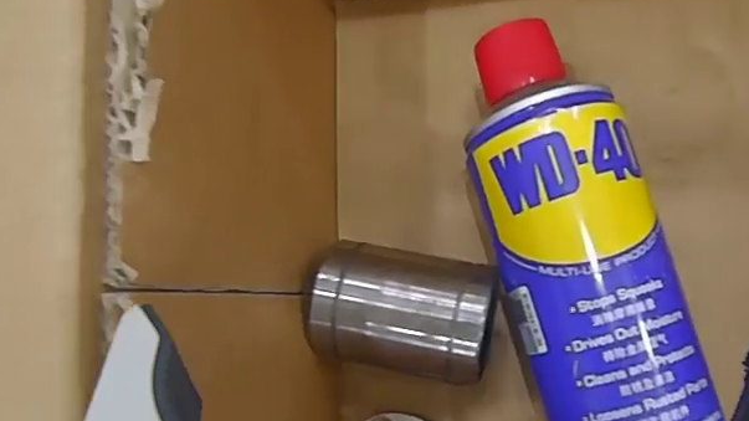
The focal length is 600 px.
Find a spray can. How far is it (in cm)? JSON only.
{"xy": [593, 289], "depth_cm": 20.6}
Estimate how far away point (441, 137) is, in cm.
27.8
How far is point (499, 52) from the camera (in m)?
0.23
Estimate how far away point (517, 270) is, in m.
0.22
